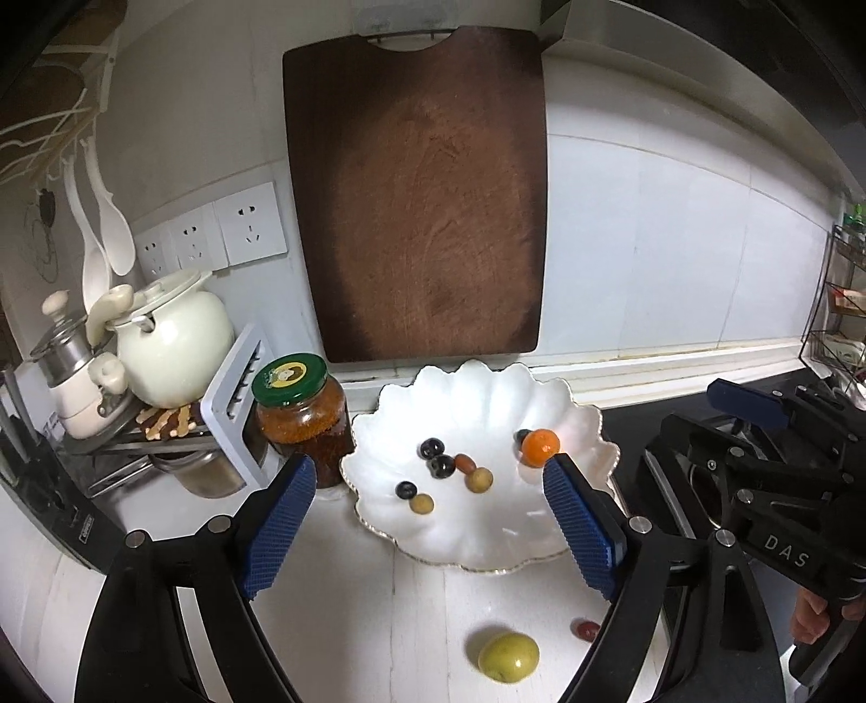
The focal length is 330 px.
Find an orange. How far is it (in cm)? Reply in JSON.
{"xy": [538, 447], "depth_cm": 35.2}
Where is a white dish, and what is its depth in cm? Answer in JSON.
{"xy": [477, 394], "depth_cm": 44.2}
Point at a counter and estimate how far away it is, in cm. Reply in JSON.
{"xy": [346, 621], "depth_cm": 23.7}
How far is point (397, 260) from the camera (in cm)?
34.4
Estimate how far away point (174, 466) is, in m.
0.288
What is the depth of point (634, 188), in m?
0.315
